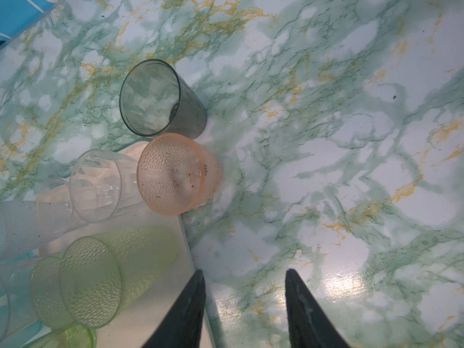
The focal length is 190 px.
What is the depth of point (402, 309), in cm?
19.9
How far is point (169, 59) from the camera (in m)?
0.28
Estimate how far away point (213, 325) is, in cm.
25.0
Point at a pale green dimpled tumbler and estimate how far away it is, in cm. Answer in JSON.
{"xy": [113, 264], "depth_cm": 17.0}
